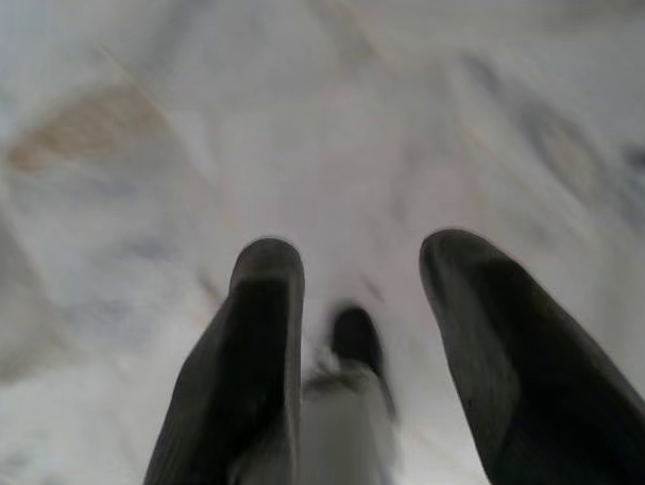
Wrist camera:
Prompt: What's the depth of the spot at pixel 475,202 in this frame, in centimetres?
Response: About 65.1 centimetres from the camera.

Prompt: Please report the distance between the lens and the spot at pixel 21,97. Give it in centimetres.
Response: It's 82.6 centimetres away.

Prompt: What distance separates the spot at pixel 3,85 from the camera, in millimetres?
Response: It's about 835 millimetres away.

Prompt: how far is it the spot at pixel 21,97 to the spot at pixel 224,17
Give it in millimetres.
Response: I'd say 431 millimetres.

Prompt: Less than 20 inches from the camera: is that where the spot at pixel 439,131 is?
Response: No

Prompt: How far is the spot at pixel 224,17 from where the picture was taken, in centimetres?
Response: Roughly 78.3 centimetres.

